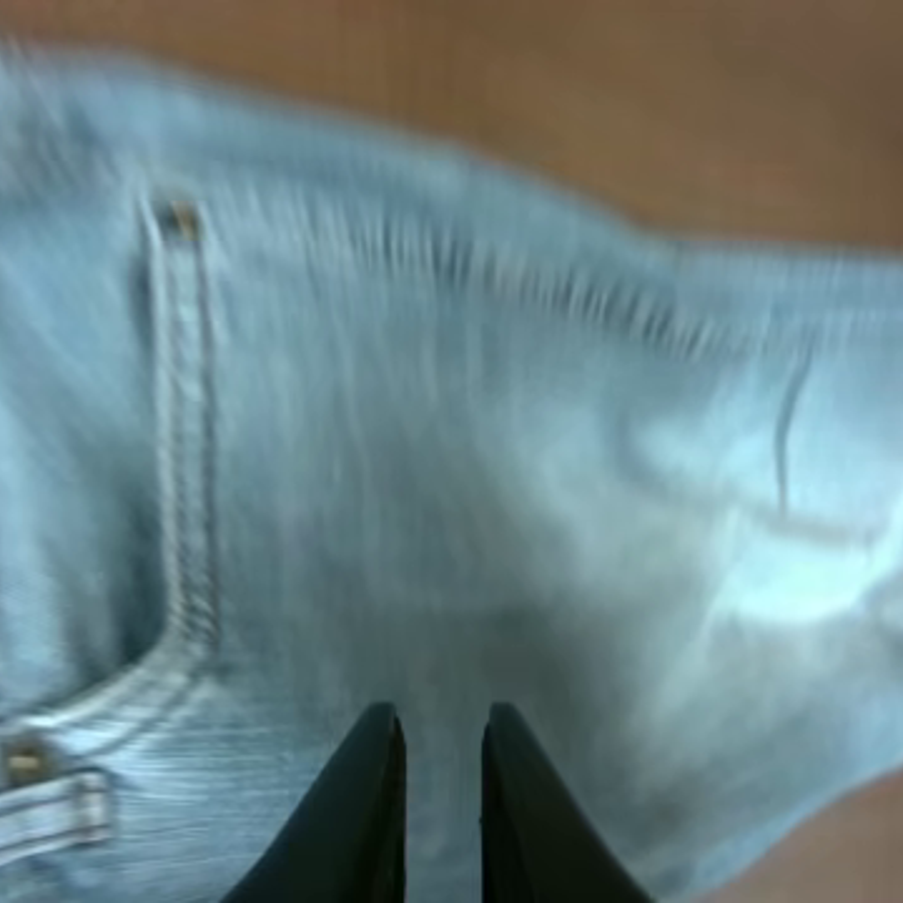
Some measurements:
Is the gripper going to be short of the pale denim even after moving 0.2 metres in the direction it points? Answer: No
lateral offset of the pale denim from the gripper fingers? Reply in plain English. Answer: Looks like 0.063 metres to the left.
